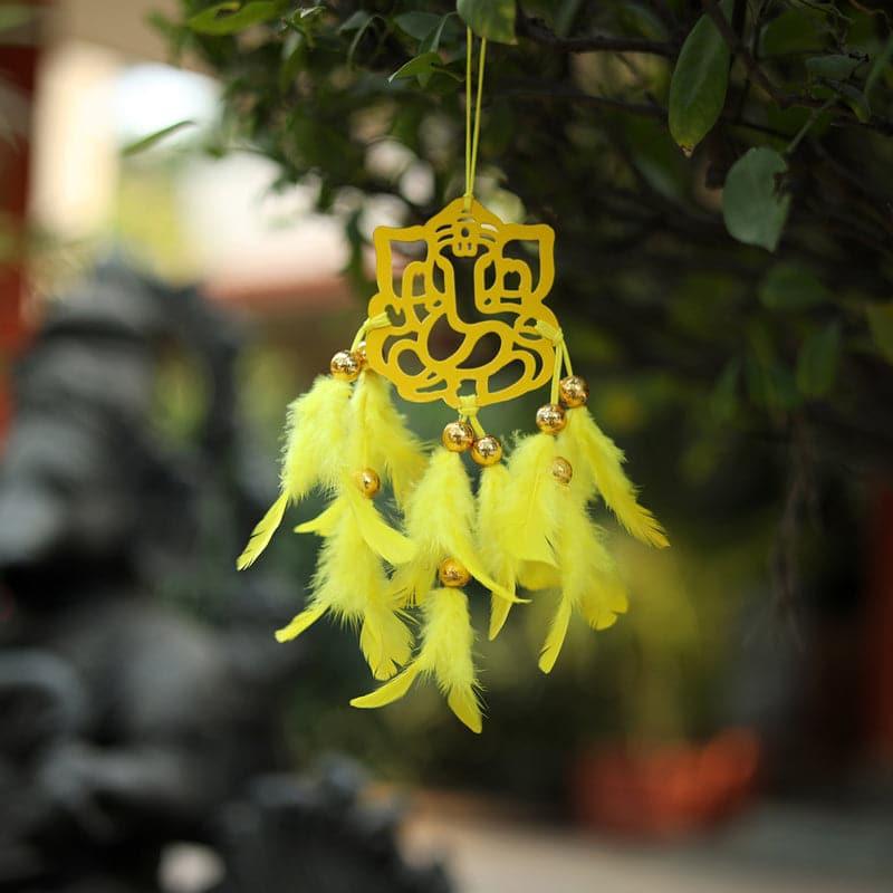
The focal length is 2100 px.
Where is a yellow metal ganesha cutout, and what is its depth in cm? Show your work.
Location: (440, 306)
Edge pixels: (447, 402), (482, 205)
Size in pixels = sqrt((482 - 447)^2 + (402 - 205)^2) = 200 px
Real size ≈ 8.0 cm
Depth = focal length * real size / size in pixels = 2100 * 8.0 / 200 = 84.0 cm
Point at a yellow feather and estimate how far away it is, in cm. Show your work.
Location: (305, 455)
Edge pixels: (242, 569), (338, 382)
Size in pixels = sqrt((338 - 242)^2 + (569 - 382)^2) = 210 px
Real size ≈ 8.4 cm
Depth = focal length * real size / size in pixels = 2100 * 8.4 / 210 = 84.0 cm
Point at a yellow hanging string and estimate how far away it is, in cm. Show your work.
Location: (478, 117)
Edge pixels: (467, 209), (469, 28)
Size in pixels = sqrt((469 - 467)^2 + (209 - 28)^2) = 181 px
Real size ≈ 7.4 cm
Depth = focal length * real size / size in pixels = 2100 * 7.4 / 181 = 85.9 cm
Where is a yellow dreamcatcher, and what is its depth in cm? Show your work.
Location: (438, 482)
Edge pixels: (454, 711), (471, 36)
Size in pixels = sqrt((471 - 454)^2 + (711 - 36)^2) = 675 px
Real size ≈ 26.9 cm
Depth = focal length * real size / size in pixels = 2100 * 26.9 / 675 = 83.7 cm
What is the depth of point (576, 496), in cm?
83.3
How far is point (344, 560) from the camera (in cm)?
82.2
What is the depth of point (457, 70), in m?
0.86
